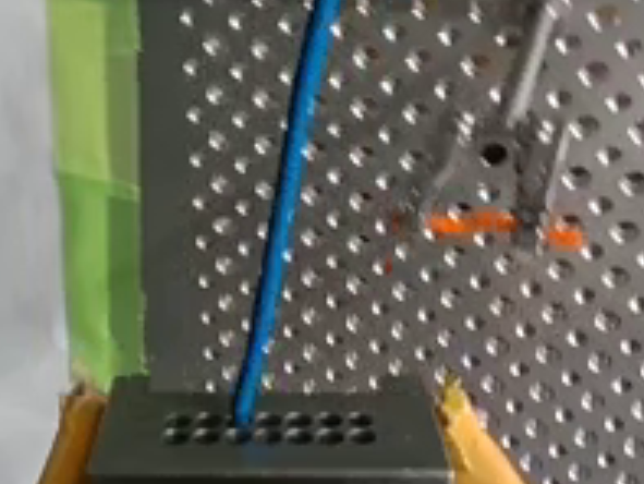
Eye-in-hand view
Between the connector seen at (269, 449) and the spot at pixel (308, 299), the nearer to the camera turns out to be the connector seen at (269, 449).
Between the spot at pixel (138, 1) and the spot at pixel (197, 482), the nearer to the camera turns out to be the spot at pixel (197, 482).
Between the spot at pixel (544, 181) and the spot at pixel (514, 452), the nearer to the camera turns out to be the spot at pixel (544, 181).
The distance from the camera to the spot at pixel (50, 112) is 42.1 cm.
